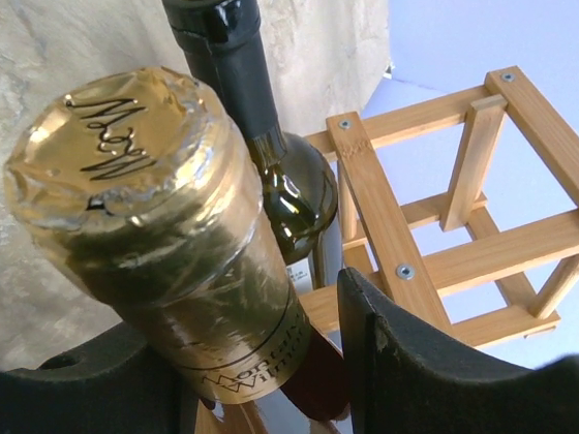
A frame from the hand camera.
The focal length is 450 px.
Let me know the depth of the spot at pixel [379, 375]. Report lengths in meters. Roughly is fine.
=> 0.09 m.
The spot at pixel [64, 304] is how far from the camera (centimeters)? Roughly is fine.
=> 24 cm.
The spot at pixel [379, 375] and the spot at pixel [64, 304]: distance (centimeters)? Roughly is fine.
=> 21 cm.
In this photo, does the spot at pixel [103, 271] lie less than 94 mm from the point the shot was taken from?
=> Yes.
